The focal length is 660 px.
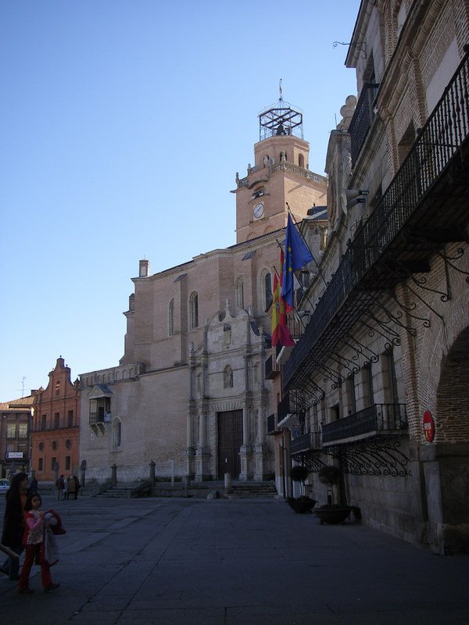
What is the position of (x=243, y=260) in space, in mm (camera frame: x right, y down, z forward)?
(678, -3918, 49719)

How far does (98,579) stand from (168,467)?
3982 centimetres

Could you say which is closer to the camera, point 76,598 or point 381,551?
point 76,598

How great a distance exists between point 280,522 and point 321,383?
16.7ft

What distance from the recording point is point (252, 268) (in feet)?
161

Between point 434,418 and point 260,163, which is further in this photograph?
point 260,163

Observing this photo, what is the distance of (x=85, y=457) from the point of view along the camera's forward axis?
56.2m

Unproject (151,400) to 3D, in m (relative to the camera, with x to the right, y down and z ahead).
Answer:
(-6.44, 6.80, 51.03)

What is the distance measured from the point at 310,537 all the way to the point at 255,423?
97.1 feet

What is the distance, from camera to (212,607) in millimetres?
6836

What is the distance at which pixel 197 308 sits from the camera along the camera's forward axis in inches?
2069

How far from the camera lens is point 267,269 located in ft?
158

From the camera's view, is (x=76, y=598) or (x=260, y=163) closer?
(x=76, y=598)

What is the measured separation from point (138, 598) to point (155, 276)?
166 feet

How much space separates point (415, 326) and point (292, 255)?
7764mm

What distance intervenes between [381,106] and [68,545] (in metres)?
10.9

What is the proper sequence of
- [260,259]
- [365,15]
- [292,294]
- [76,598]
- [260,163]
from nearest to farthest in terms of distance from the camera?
[76,598] → [365,15] → [292,294] → [260,259] → [260,163]

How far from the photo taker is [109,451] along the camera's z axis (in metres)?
53.6

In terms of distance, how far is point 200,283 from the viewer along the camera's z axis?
52.5 metres

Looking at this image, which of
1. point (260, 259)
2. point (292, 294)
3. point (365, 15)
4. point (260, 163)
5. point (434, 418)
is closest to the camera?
point (434, 418)

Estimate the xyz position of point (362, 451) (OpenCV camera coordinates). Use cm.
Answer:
(282, 308, 1454)

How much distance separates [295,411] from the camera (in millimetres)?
27156

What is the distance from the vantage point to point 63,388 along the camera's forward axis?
65.1 metres
